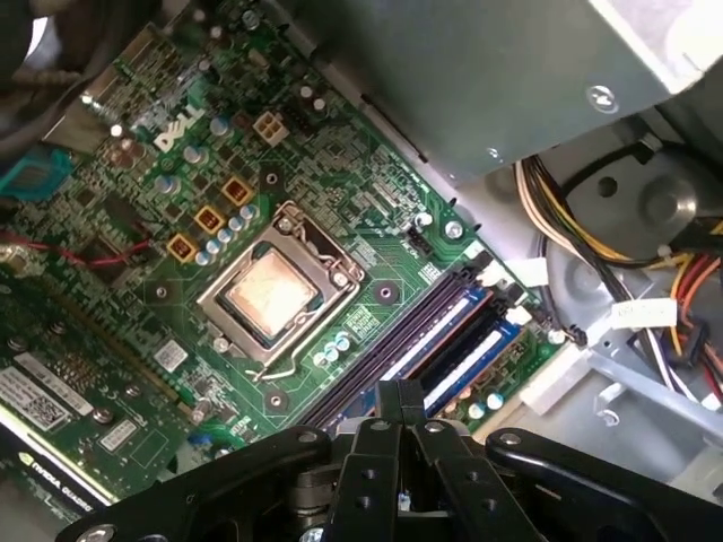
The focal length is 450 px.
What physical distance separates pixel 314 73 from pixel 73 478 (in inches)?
7.20

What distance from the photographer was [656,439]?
241mm

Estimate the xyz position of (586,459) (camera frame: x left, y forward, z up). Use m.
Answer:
(-0.052, 0.102, -0.042)

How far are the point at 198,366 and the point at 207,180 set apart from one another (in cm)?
8.8

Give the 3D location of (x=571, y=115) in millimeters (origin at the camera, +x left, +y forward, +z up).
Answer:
(-43, 92, 33)

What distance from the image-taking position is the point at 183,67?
0.200 metres

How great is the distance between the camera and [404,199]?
0.208 meters

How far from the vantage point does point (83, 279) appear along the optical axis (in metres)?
0.208

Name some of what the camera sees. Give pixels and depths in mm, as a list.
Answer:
- cpu socket [272, 294]: 206 mm
- motherboard [148, 182]: 205 mm

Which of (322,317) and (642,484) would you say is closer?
(642,484)

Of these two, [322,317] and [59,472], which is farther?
[322,317]

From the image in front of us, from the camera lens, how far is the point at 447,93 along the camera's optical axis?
134mm

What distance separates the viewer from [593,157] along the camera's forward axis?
0.217 m

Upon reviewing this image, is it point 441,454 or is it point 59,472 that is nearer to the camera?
point 441,454

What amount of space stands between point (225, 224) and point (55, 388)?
0.092m

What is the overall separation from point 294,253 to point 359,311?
1.61 inches

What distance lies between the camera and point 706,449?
7.05 inches

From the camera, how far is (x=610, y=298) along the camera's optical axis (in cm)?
22.6
